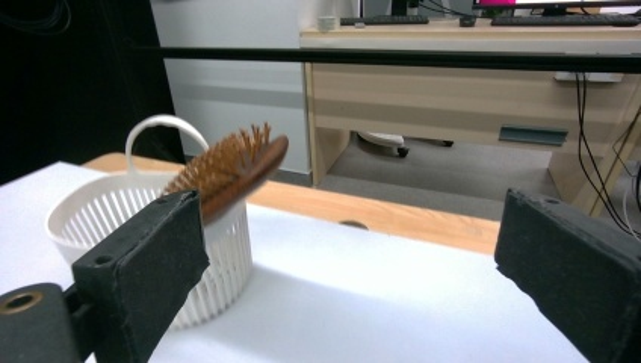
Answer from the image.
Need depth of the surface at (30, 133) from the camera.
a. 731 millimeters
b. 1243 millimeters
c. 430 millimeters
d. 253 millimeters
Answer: b
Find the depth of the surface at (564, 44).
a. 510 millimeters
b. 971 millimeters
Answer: b
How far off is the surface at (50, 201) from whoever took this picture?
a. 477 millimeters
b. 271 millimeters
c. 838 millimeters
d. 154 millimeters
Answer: a
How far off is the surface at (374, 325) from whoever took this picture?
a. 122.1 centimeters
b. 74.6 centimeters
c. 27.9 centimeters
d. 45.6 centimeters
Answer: c
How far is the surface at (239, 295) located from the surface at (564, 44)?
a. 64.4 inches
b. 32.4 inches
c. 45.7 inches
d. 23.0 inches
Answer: c
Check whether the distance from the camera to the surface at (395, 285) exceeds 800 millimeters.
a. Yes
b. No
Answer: b
